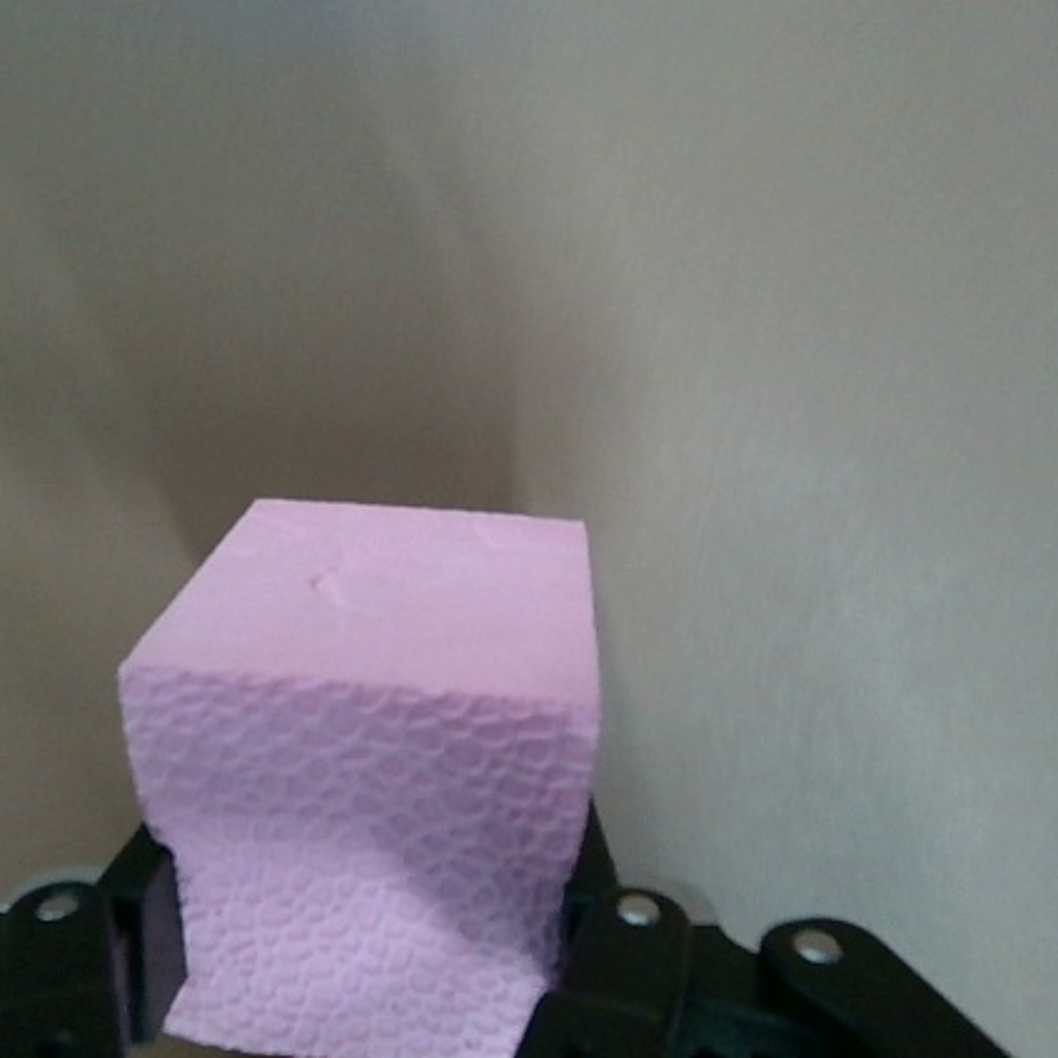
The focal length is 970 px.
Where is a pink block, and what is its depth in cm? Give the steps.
Pixel: (365, 694)
Opposite edges: (136, 772), (587, 802)
Apparent span = sqrt((587 - 136)^2 + (802 - 772)^2) = 452 px
True span ≈ 5.8 cm
Distance = focal length * true span / apparent span = 970 * 5.8 / 452 = 12.4 cm
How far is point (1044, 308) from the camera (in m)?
0.185
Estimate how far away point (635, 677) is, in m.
0.216
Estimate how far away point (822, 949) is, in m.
0.106
